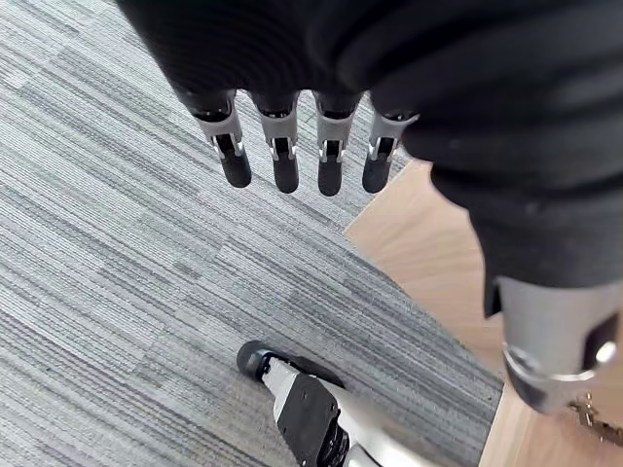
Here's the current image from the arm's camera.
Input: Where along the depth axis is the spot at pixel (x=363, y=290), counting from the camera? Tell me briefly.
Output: The camera is separated from the spot at pixel (x=363, y=290) by 0.551 m.
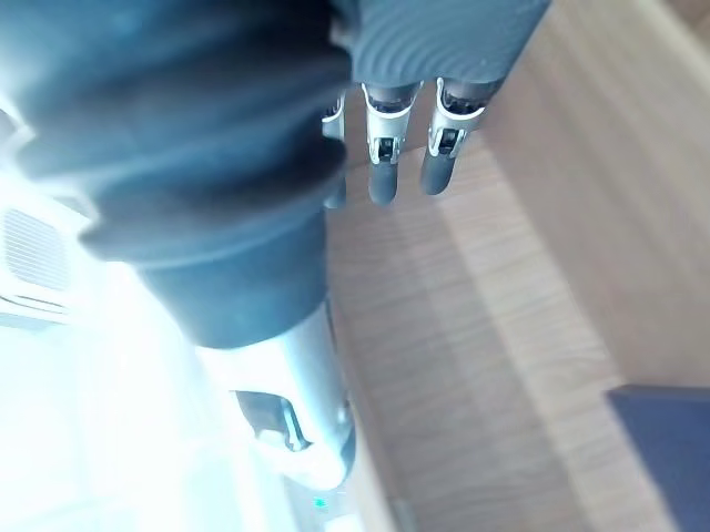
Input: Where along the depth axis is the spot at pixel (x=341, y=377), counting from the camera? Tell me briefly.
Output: The camera is separated from the spot at pixel (x=341, y=377) by 0.099 m.
